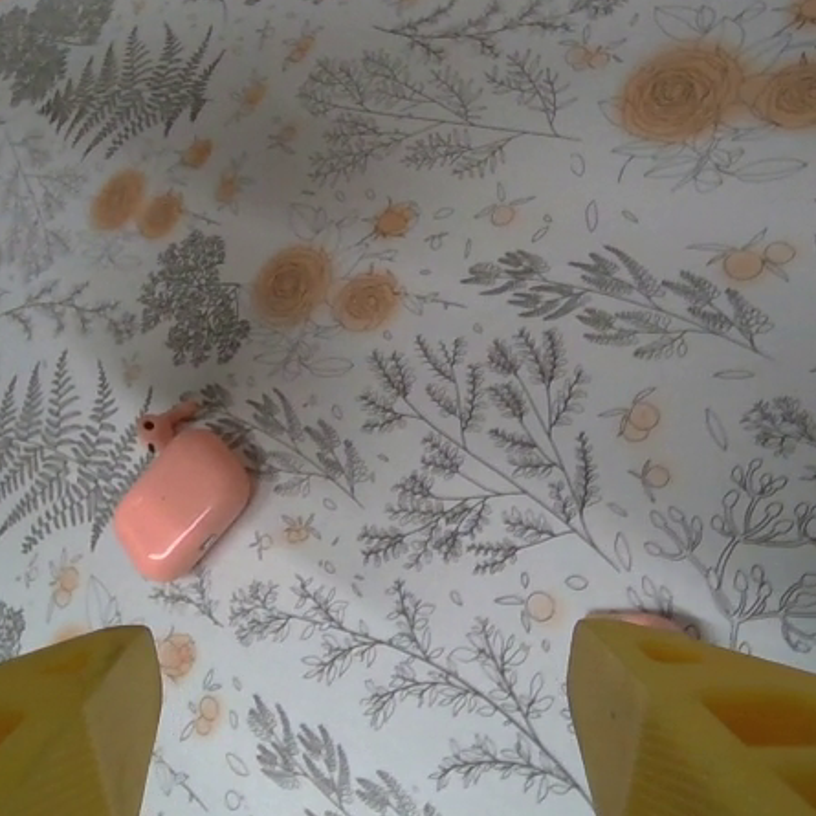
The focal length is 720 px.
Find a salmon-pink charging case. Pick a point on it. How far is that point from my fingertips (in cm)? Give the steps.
Where the fingertips would meet: at (364, 655), depth ≈ 9.3 cm
Salmon-pink charging case: at (193, 492), depth ≈ 28.0 cm
Ahead = object depth − fingertip depth = 28.0 − 9.3 = 18.7 cm
Right of the fingertips ≈ -6.5 cm
Down from the fingertips ≈ 0.7 cm
Distance = √(ahead² + right² + down²) = √(18.7² + (-6.5)² + 0.7²) = 19.8 cm
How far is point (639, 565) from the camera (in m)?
0.22
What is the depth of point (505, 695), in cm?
22.1
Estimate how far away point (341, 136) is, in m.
0.34
